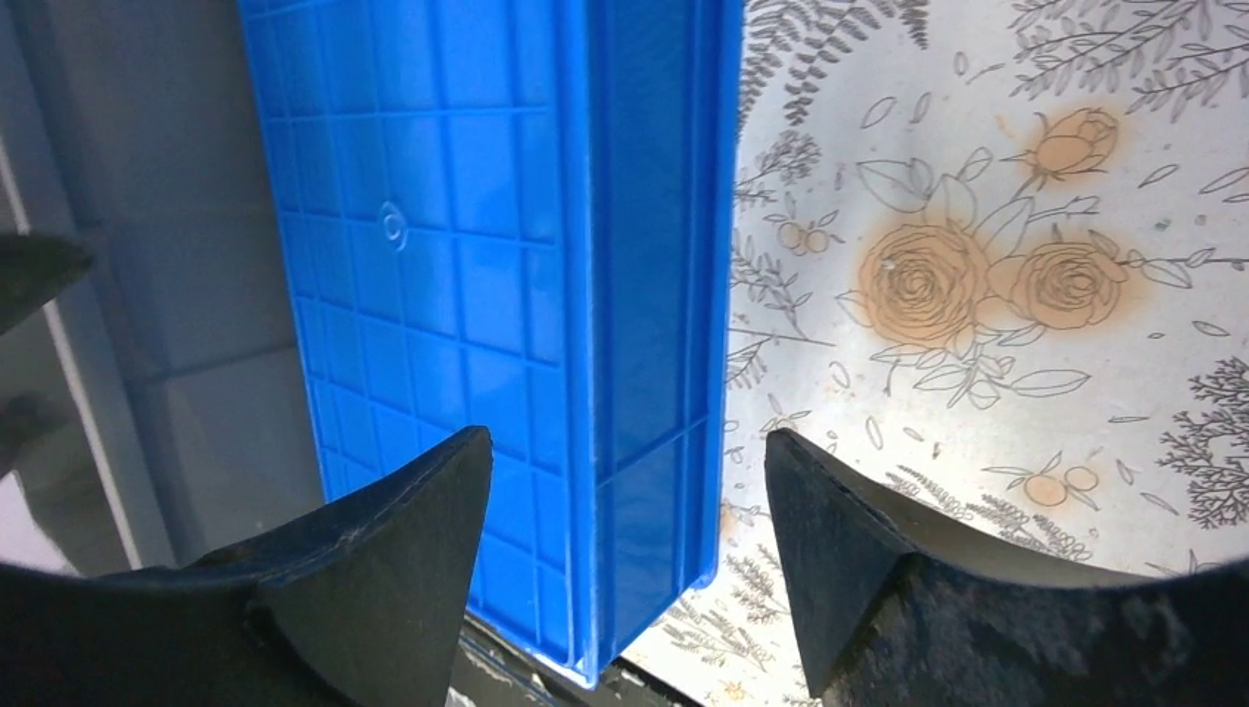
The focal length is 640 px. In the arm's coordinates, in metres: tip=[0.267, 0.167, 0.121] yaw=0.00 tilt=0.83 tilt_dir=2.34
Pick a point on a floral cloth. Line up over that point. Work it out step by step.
Floral cloth: pixel (990, 330)
Where the gripper would land: (818, 331)
Gap right in the image ≈ 0.056 m
Gap up in the image ≈ 0.009 m
Image right, in the arm's axes = (cos(yaw), sin(yaw)) = (cos(0.00), sin(0.00)) = (1.000, 0.000)
Image up, in the arm's axes = (-sin(yaw), cos(yaw)) = (0.000, 1.000)
Move = gap right * image right + gap up * image up = 0.056 * (1.000, 0.000) + 0.009 * (0.000, 1.000) = (0.056, 0.009) m
New position = tip + move = (0.267, 0.167) + (0.056, 0.009) = (0.323, 0.176) m
Distance to move = sqrt(0.056^2 + 0.009^2) = 0.057 m
Lined up before moving (within 0.02 m)? 0.057 >= 0.02, so no
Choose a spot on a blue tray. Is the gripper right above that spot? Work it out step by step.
Blue tray: pixel (501, 131)
Where the gripper would land: (818, 331)
Gap right in the image ≈ -0.072 m
Gap up in the image ≈ 0.071 m
Image right, in the arm's axes = (cos(yaw), sin(yaw)) = (cos(0.00), sin(0.00)) = (1.000, 0.000)
Image up, in the arm's axes = (-sin(yaw), cos(yaw)) = (0.000, 1.000)
Move = gap right * image right + gap up * image up = -0.072 * (1.000, 0.000) + 0.071 * (0.000, 1.000) = (-0.072, 0.071) m
New position = tip + move = (0.267, 0.167) + (-0.072, 0.071) = (0.195, 0.238) m
Distance to move = sqrt((-0.072)^2 + 0.071^2) = 0.101 m
Lined up (within 0.02 m)? 0.101 >= 0.02, so no
